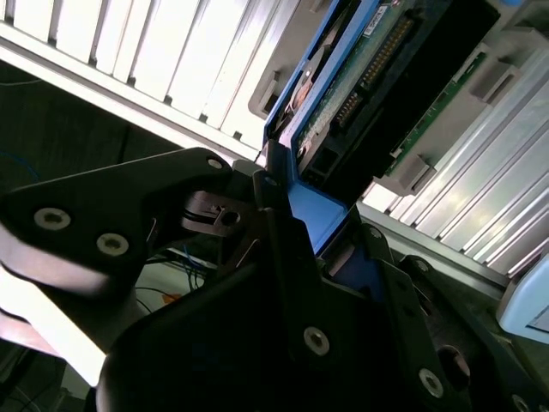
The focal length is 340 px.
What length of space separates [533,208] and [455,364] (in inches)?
15.87

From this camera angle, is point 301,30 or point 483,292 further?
point 483,292

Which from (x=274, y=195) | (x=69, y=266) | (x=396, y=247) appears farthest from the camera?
(x=396, y=247)

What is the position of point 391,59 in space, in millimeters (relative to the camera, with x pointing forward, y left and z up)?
(117, -41, 50)

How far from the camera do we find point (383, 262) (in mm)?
102

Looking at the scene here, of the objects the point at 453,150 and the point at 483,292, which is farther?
the point at 483,292

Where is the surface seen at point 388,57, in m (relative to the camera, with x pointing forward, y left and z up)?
(0.118, -0.040, 0.051)

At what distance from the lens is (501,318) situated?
0.436 metres

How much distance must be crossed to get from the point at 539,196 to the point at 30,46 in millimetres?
567

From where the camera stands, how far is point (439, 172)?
0.377m

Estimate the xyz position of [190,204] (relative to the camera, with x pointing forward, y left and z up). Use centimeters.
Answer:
(10.5, 2.6, 0.0)

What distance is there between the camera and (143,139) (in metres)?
1.229

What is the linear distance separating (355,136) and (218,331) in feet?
0.291

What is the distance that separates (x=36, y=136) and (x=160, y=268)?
675mm

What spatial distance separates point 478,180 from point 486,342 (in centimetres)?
34.3

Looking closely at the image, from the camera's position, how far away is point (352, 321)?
0.083 m

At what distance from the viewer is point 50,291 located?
0.222 ft

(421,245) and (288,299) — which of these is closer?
(288,299)

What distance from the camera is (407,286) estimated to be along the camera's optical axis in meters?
0.094

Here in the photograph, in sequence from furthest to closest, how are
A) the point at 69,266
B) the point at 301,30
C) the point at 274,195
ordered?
the point at 301,30
the point at 274,195
the point at 69,266

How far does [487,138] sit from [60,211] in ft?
1.312

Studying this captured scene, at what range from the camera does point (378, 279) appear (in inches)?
3.76

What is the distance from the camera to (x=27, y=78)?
114.3 centimetres
